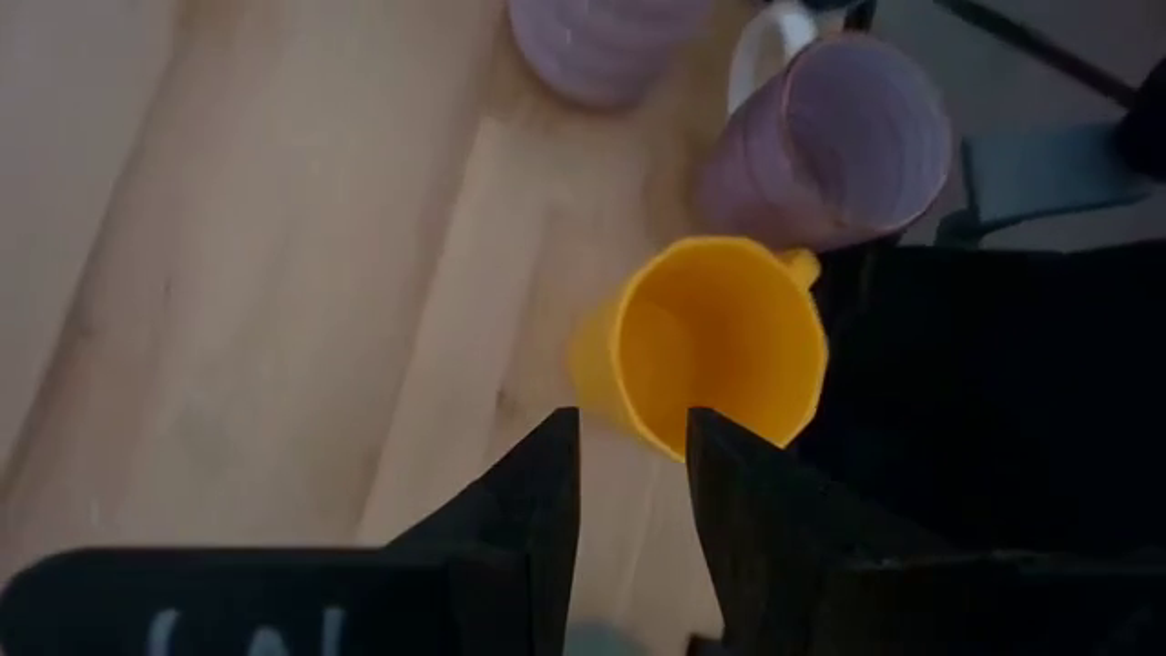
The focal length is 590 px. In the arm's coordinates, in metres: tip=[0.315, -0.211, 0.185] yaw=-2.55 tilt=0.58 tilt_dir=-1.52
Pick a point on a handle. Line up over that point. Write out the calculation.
Handle: pixel (798, 33)
Spot straight below the gripper: (481, 425)
Offset right in the picture ≈ 0.120 m
Offset up in the picture ≈ 0.171 m
Picture right, in the arm's axes = (cos(yaw), sin(yaw)) = (cos(-2.55), sin(-2.55)) = (-0.830, -0.558)
Picture up, in the arm's axes = (-sin(yaw), cos(yaw)) = (0.558, -0.830)
Move = offset right · picture right + offset up · picture up = 0.120 · (-0.830, -0.558) + 0.171 · (0.558, -0.830) = (-0.004, -0.209) m
Goal = tip + move = (0.315, -0.211) + (-0.004, -0.209) = (0.311, -0.420) m
Distance to move = √((-0.004)² + (-0.209)²) = 0.209 m
Lined up to begin with (within 0.02 m)? 0.209 ≥ 0.02, so no
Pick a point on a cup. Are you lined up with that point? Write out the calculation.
Cup: pixel (804, 192)
Spot straight below the gripper: (481, 425)
Offset right in the picture ≈ 0.111 m
Offset up in the picture ≈ 0.093 m
Picture right, in the arm's axes = (cos(yaw), sin(yaw)) = (cos(-2.55), sin(-2.55)) = (-0.830, -0.558)
Picture up, in the arm's axes = (-sin(yaw), cos(yaw)) = (0.558, -0.830)
Move = offset right · picture right + offset up · picture up = 0.111 · (-0.830, -0.558) + 0.093 · (0.558, -0.830) = (-0.040, -0.139) m
Goal = tip + move = (0.315, -0.211) + (-0.040, -0.139) = (0.275, -0.350) m
Distance to move = √((-0.040)² + (-0.139)²) = 0.145 m
Lined up (within 0.02 m)? 0.145 ≥ 0.02, so no
